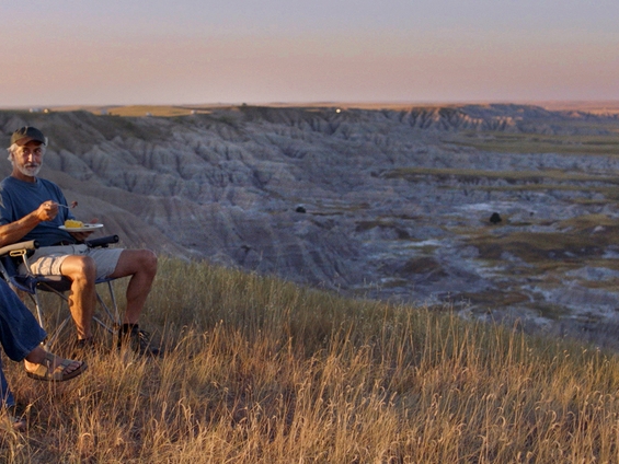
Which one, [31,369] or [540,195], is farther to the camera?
[540,195]

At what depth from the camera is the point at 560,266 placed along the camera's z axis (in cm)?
3308

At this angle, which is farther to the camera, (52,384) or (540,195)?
(540,195)

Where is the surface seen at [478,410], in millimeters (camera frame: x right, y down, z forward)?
(862, 922, 4236)

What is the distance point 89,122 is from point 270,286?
166 ft

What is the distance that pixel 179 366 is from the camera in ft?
14.4

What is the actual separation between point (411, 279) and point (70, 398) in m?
28.1

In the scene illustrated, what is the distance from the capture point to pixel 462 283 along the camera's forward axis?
100 feet

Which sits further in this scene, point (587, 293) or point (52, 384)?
point (587, 293)

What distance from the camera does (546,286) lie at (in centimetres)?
2957

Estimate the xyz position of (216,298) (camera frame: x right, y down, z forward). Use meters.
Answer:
(-0.75, 0.53, 6.43)

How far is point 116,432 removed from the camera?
3.46 meters

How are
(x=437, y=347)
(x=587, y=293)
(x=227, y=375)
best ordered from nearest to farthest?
(x=227, y=375), (x=437, y=347), (x=587, y=293)

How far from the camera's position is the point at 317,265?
34.5 metres

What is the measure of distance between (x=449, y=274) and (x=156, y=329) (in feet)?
88.9

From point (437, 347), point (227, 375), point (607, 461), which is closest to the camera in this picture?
point (607, 461)

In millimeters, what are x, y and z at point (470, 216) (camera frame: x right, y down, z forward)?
(9415, -935, 48445)

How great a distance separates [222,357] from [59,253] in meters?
1.20

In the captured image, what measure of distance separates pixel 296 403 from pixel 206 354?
0.85m

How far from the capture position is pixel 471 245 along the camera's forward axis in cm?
3776

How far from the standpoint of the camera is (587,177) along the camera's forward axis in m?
64.5

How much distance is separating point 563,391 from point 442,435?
1306 mm

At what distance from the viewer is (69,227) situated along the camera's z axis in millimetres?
4875
